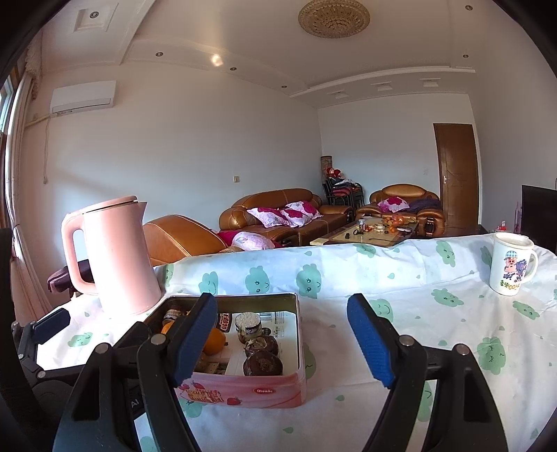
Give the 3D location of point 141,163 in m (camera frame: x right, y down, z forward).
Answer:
(-1.525, -0.822, 1.863)

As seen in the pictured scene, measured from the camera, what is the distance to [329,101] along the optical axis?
389.0 centimetres

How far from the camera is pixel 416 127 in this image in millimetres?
3201

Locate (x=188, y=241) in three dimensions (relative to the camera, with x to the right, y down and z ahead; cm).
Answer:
(-53.9, 1.3, 116.5)

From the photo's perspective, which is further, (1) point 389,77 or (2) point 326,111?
(2) point 326,111

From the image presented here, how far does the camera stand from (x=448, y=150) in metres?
2.937

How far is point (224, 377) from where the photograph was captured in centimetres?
14.1

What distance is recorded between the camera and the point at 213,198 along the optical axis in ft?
8.701

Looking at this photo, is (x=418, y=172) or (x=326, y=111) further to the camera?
(x=326, y=111)

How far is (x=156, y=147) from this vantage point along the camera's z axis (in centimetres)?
197.3

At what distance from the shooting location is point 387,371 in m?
0.064

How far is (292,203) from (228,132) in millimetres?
1424

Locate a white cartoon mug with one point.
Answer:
[512, 263]

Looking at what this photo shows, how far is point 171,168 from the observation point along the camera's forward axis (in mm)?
2159

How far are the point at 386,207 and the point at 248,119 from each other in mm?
2646

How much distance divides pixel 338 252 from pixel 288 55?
3.325 metres

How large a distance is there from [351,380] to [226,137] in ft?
10.104

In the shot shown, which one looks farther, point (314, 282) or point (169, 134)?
point (169, 134)
